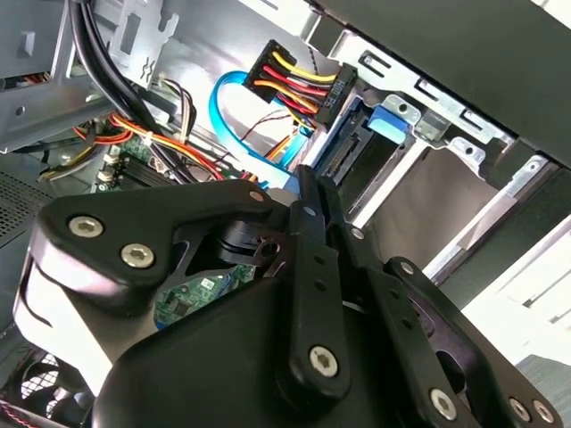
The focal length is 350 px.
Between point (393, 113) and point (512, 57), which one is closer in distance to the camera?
point (512, 57)

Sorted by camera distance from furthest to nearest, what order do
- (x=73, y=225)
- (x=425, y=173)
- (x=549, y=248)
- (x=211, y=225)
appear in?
(x=549, y=248), (x=425, y=173), (x=211, y=225), (x=73, y=225)

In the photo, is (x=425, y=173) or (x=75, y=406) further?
(x=75, y=406)

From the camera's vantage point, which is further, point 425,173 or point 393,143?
point 425,173

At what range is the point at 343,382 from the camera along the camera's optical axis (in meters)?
0.063

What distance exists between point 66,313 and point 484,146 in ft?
0.524

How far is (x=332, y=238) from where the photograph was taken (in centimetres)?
12.4

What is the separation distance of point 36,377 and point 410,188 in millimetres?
382

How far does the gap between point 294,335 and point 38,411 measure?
35.8 centimetres

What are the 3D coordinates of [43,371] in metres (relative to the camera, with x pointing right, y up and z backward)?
(-0.232, -0.154, -0.336)

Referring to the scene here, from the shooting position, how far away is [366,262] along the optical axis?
0.111 metres

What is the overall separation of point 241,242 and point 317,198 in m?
0.041

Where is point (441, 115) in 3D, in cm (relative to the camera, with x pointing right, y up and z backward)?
(6.2, 3.8, -14.0)

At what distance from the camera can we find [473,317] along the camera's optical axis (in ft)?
1.294

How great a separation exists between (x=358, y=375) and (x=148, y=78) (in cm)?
24.9

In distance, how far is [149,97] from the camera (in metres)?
0.309

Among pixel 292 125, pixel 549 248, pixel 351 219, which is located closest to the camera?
pixel 351 219

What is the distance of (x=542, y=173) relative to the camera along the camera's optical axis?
0.145 metres

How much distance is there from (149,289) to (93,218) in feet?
0.068

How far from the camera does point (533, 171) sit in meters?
0.146

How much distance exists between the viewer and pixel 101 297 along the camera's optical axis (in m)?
0.068

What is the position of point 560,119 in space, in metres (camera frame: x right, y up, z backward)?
(0.103, 0.034, -0.131)

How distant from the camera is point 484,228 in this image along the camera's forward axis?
6.27 inches
